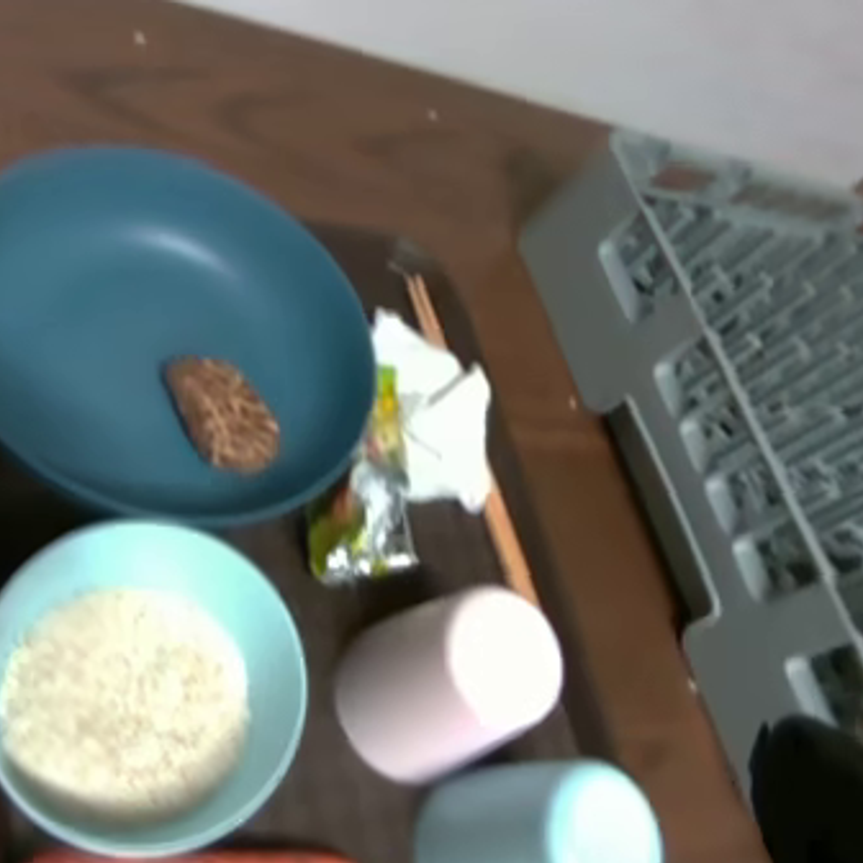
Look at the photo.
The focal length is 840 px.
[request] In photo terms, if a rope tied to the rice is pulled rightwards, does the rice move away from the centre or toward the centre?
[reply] Toward the centre
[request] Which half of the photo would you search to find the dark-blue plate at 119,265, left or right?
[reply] Left
